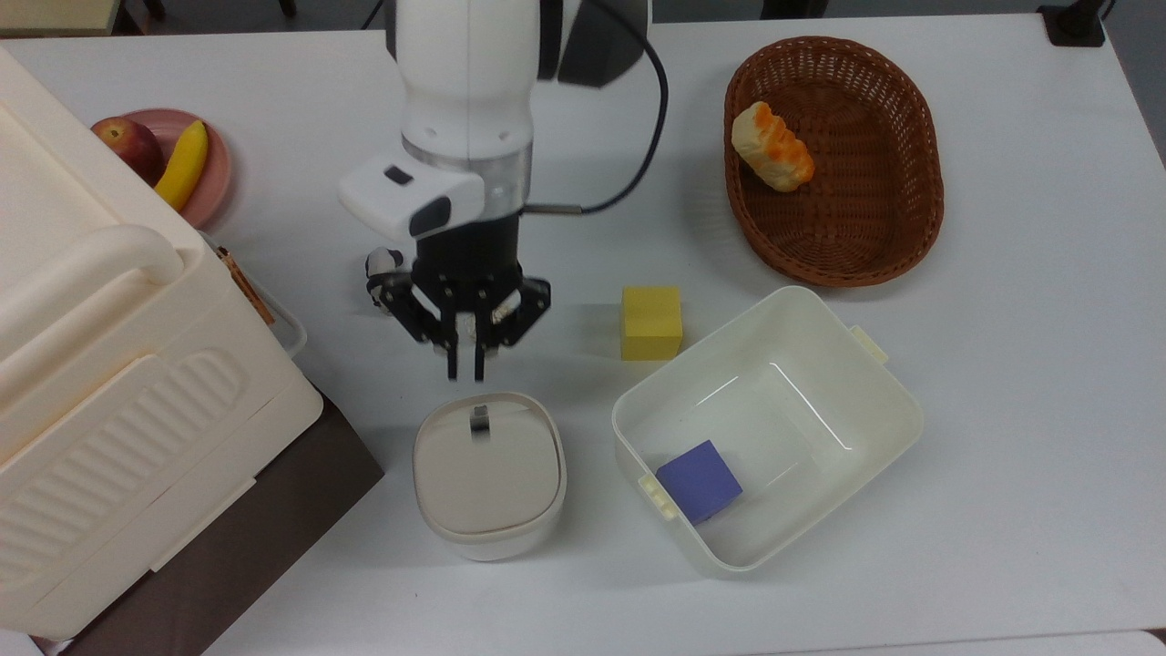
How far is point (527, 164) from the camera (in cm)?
54.4
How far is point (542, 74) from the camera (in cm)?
58.6
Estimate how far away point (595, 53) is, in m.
0.56
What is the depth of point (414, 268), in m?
0.61
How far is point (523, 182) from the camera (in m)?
0.55
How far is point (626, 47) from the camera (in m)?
0.56
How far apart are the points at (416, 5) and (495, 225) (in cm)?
15.6
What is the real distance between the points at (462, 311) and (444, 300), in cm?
2.3
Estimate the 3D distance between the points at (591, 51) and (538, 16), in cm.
7.7
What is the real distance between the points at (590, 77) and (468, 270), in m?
0.17
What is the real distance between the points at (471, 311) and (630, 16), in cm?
24.5
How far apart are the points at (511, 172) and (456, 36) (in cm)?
9.8
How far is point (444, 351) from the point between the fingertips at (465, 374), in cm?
3.7
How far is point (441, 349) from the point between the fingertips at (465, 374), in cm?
3.9
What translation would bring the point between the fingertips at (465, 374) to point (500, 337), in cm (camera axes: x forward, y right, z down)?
-3.6, 3.3, -3.1
